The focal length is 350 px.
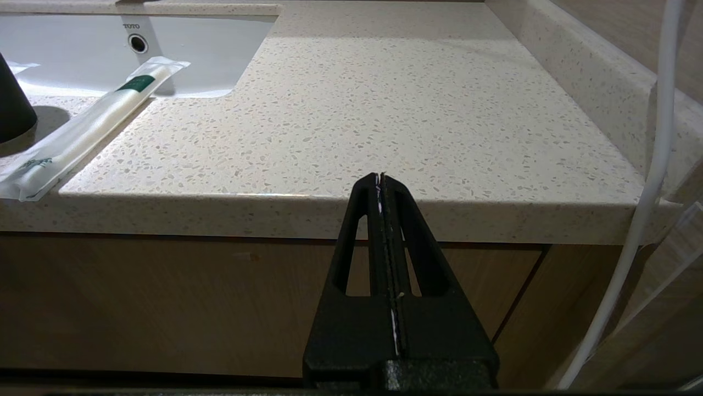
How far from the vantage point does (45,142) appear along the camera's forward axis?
0.797 ft

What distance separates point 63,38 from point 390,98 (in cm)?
58.7

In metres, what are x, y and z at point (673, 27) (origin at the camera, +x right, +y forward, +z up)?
(0.182, 0.200, 0.098)

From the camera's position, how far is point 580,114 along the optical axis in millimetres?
299

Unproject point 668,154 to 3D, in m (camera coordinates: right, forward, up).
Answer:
(0.180, 0.200, 0.026)

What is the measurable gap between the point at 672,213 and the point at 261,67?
35.6 centimetres

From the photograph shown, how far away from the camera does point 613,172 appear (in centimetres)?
24.3

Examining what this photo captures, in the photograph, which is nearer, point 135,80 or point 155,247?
point 155,247

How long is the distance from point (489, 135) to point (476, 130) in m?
0.01

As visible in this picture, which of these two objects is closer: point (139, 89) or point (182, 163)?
point (182, 163)

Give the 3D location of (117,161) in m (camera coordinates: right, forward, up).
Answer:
(-0.165, 0.246, 0.026)

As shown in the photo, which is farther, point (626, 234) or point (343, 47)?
point (343, 47)

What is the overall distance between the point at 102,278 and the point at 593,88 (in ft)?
1.42

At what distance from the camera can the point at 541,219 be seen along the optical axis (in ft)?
0.74

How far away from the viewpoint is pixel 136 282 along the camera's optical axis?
288 millimetres

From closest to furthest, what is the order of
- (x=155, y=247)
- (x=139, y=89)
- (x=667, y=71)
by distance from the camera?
(x=667, y=71) < (x=155, y=247) < (x=139, y=89)

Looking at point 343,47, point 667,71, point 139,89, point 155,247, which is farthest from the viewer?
point 343,47

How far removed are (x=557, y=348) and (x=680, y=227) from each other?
0.563 ft

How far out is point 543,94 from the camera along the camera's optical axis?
321 millimetres

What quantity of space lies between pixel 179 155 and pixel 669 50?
31.5 centimetres

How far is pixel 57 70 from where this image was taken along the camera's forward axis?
0.60 metres

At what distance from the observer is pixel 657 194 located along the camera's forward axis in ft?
0.68

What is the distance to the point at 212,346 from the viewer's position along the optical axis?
14.26 inches
